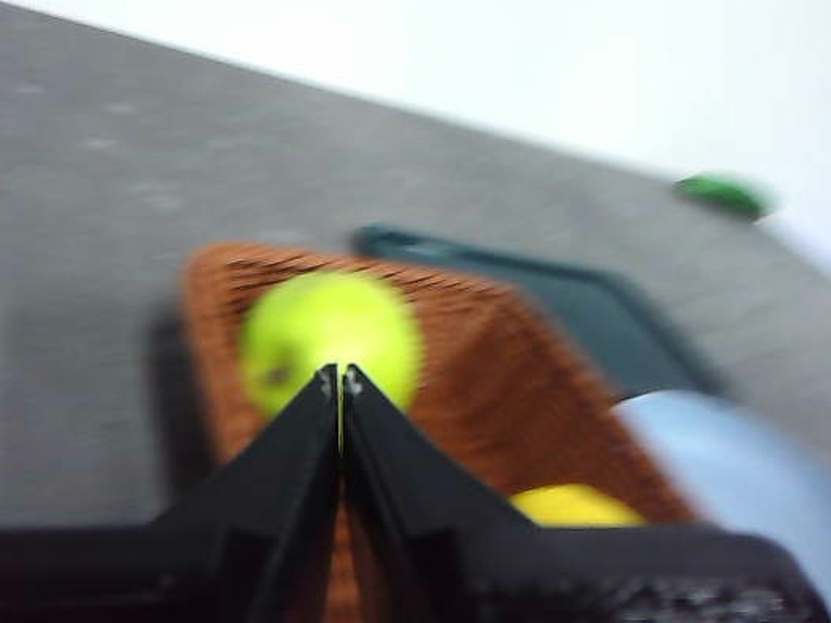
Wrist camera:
Input: What left/right and up/down correction puts the lemon at (x=575, y=506) dead ahead of the jaws? Reply in plain English.
Output: About 3.3 inches right and 4.2 inches down.
Input: Looking at the image, how far left or right of the fingertips is the basket at (x=488, y=386)? Reply in plain English.
Output: It comes to 3.0 inches right.
Input: How far away along the pointing direction is the basket at (x=488, y=386) from the gripper fingertips? Reply in plain English.
Output: Around 8.2 inches forward.
Input: If the end effector travels 3 inches straight along where it's pointed, does it stop short of the lemon at (x=575, y=506)? Yes or no?
Output: Yes.
